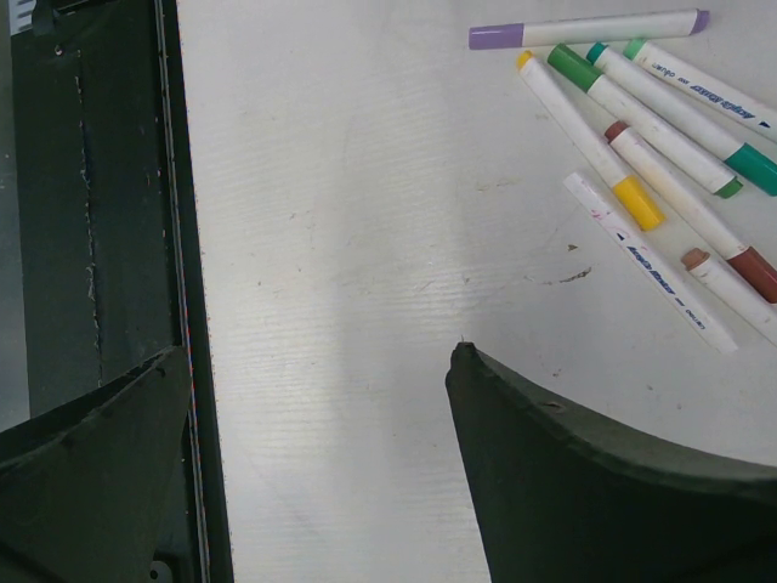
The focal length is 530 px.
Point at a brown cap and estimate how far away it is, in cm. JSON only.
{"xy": [748, 261], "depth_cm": 26.4}
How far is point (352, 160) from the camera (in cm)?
33.5
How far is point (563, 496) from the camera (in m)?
0.079
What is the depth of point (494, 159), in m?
0.310
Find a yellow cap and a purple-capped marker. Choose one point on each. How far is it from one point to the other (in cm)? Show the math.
Yellow cap: pixel (630, 193), depth ≈ 28.0 cm
Purple-capped marker: pixel (676, 23), depth ≈ 28.4 cm
Difference in the image plane ≈ 9.8 cm
Depth difference = 28.4 - 28.0 = 0.4 cm
Straight-line distance = sqrt(difference in the image plane^2 + depth difference^2) = sqrt(9.8^2 + 0.4^2) = 9.8 cm
